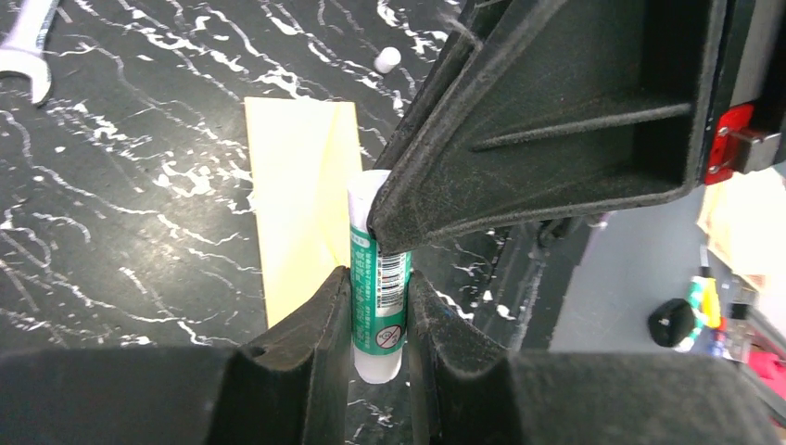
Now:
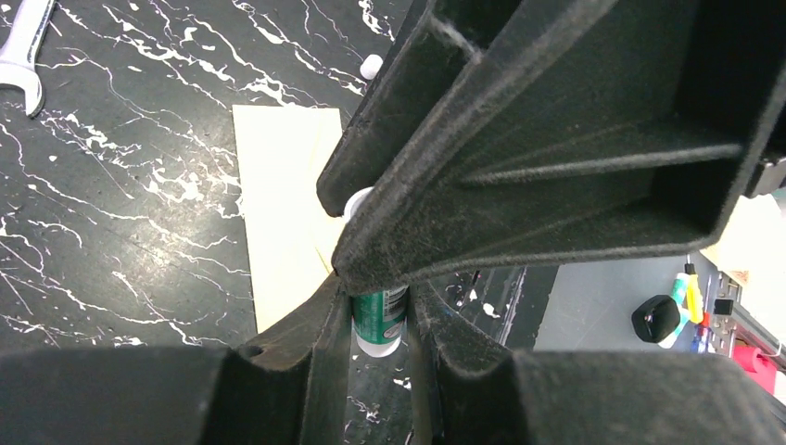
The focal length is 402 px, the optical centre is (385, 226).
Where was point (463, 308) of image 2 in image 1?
[478, 309]
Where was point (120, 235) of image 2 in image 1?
[129, 229]
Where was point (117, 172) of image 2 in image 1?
[126, 165]
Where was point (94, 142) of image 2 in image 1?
[102, 133]
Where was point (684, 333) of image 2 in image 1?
[700, 338]
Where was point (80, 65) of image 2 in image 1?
[89, 53]
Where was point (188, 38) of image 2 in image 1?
[200, 27]
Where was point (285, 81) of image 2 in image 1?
[299, 73]
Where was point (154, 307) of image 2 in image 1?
[163, 305]
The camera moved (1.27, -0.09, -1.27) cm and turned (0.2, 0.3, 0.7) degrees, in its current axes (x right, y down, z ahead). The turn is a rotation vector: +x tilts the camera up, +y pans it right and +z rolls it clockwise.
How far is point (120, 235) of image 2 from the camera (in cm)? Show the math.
Same point in image 1: (129, 229)
Lens distortion: small
Without the rotation = (129, 229) rotated by (-0.2, -0.3, -0.7) degrees = (126, 234)
Parallax in x = 126 - 120 = 6 px, too small to triangulate
Depth ~ 33.3 cm
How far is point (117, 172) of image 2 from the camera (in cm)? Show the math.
Same point in image 1: (126, 165)
Lens distortion: small
Without the rotation = (126, 165) rotated by (-0.2, -0.3, -0.7) degrees = (122, 169)
Parallax in x = 122 - 117 = 5 px, too small to triangulate
Depth ~ 33.8 cm
